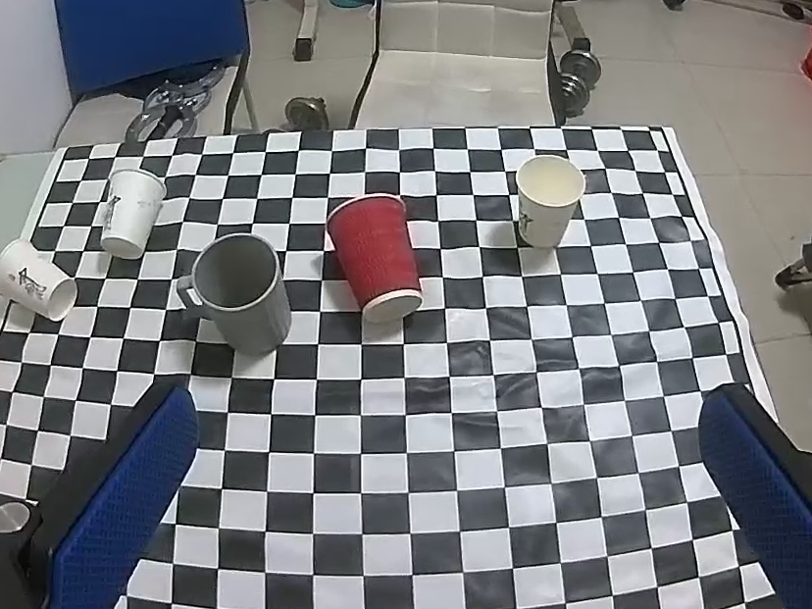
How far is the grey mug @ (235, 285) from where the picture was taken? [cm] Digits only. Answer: 58.2
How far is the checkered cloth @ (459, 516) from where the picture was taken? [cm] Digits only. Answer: 50.3
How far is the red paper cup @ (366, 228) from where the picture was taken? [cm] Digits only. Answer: 60.4
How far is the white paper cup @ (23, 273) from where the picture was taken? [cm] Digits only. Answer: 55.6
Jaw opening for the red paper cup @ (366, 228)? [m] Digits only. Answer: 0.073
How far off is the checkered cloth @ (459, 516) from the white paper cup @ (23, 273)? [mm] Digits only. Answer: 531
